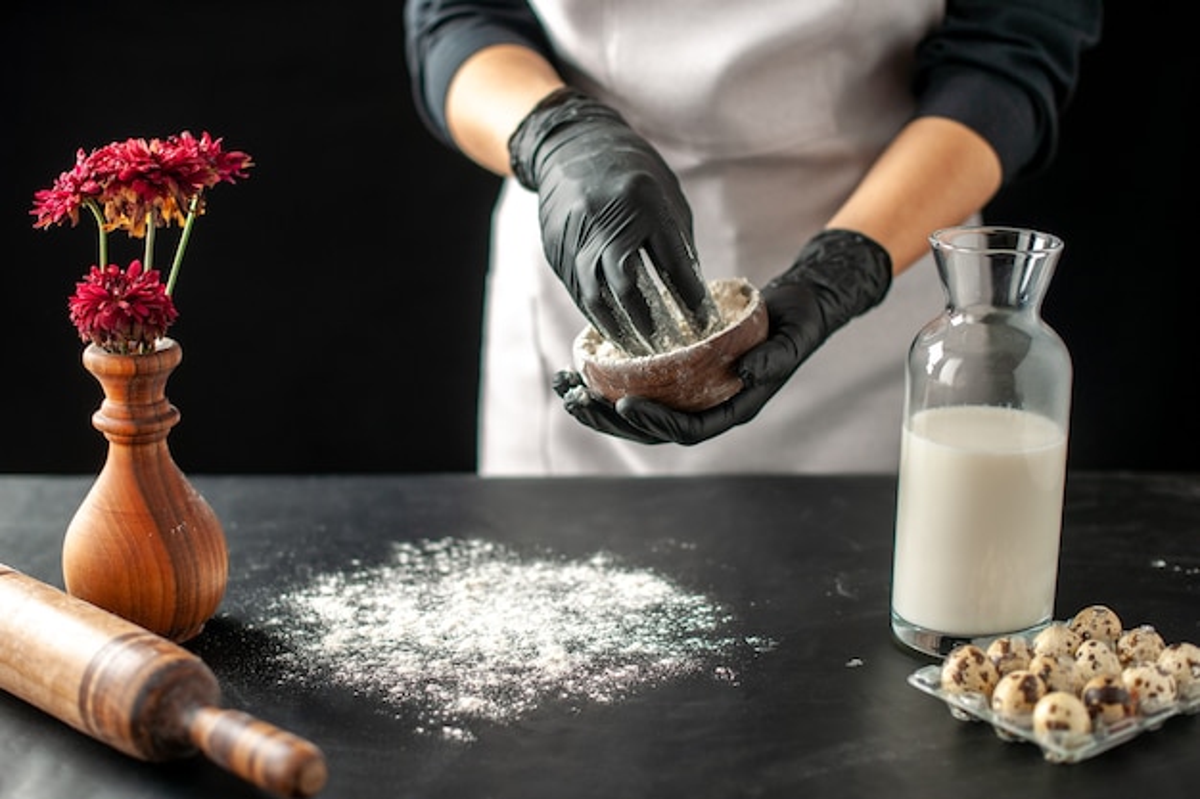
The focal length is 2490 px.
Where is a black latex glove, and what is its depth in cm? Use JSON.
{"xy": [773, 361], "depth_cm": 156.6}
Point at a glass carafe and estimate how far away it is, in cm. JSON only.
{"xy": [984, 449], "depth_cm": 145.3}
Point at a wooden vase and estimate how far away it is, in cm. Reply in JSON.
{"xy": [144, 508], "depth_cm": 147.7}
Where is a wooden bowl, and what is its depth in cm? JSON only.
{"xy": [681, 365], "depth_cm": 151.4}
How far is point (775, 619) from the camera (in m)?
1.550
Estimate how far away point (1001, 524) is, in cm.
146.4
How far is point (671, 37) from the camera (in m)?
1.923
